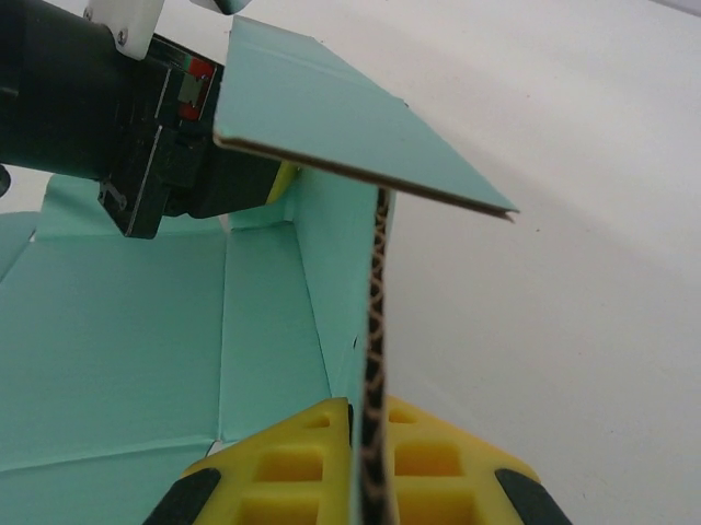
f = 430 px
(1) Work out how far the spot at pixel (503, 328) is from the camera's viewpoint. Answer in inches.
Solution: Approximately 8.7 in.
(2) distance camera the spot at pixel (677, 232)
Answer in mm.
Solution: The spot at pixel (677, 232) sits about 241 mm away.
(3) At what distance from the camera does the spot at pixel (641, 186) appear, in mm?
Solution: Close to 258 mm.
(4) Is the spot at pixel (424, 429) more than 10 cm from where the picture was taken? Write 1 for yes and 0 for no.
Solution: 0
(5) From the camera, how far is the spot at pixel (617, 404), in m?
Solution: Roughly 0.199 m from the viewpoint.
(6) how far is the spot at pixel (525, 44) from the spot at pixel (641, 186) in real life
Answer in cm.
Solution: Straight line: 14.8 cm.
